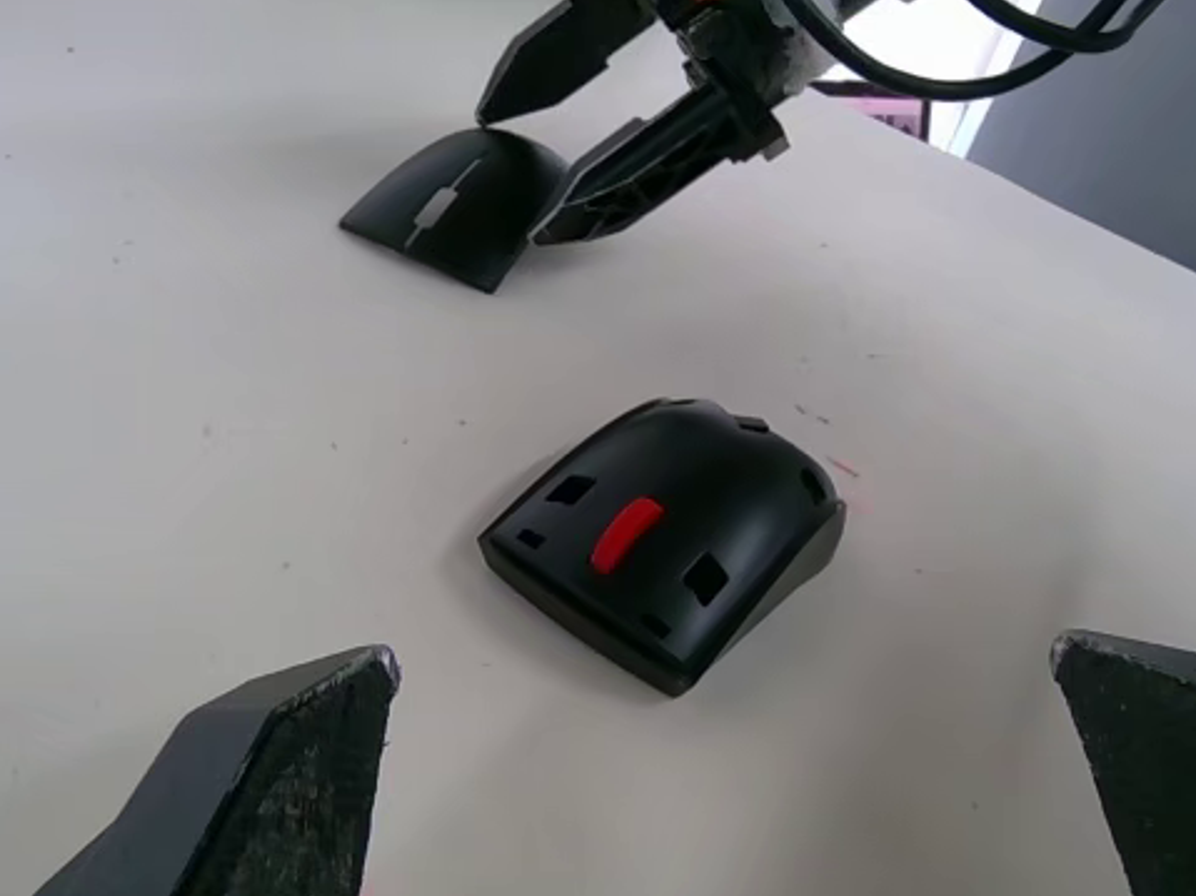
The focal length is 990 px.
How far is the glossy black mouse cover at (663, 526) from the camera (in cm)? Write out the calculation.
Physical span ≈ 5.5 cm
Edge pixels: (588, 442), (753, 625)
Span in the image = √((753 - 588)² + (625 - 442)²) = 246 px
Distance from the camera = focal length · physical span / span in the image = 990 · 5.5 / 246 = 22.1 cm
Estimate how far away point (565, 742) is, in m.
0.187
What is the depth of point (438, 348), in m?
0.277
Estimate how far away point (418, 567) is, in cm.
21.1
